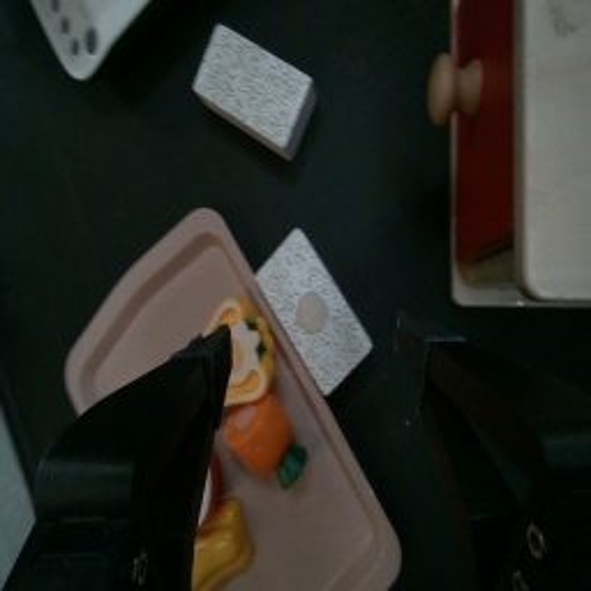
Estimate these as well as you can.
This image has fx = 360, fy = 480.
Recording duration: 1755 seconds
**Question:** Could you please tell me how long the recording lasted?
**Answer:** The recording lasted 1755 seconds.

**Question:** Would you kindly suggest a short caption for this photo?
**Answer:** Toy food and textured blocks on a dark surface

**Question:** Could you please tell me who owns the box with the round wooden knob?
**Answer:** Sorry, I can't tell.

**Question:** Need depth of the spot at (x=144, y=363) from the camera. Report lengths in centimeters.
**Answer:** Close to 26.5 centimeters.

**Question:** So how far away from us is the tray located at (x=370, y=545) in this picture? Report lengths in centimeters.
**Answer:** About 22.3 centimeters from the camera.

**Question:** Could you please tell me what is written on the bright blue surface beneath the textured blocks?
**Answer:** The surface beneath the textured blocks is actually black or very dark, and I see no writing on it.

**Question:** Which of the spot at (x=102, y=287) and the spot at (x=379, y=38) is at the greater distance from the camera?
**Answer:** The spot at (x=102, y=287) is farther.

